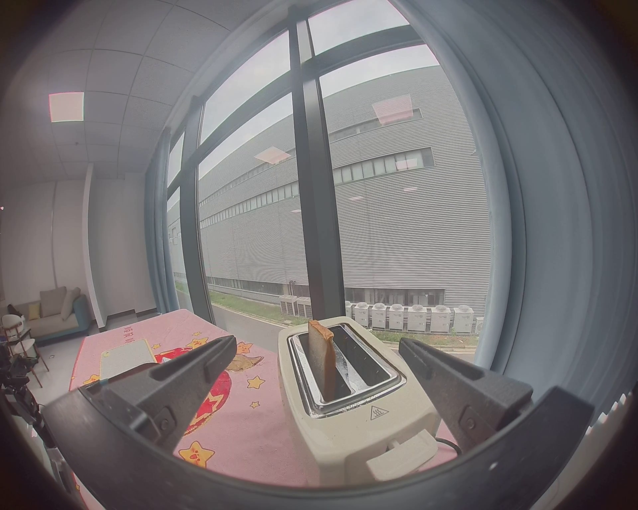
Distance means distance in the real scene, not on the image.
The spot at (318, 289) to the spot at (296, 199), how far?
450 mm.
Report the depth value at the spot at (296, 199).
819 mm.
Hey, which is nearer the camera, the spot at (317, 339) or the spot at (212, 262)?
The spot at (317, 339).
Roughly how far is the spot at (317, 339) from the spot at (371, 239) in the actual scene?
493 mm.
How much distance separates the camera from the spot at (313, 181)?
603 mm.
How far away does the spot at (371, 239) sit from the point where this was shot?
617 mm.
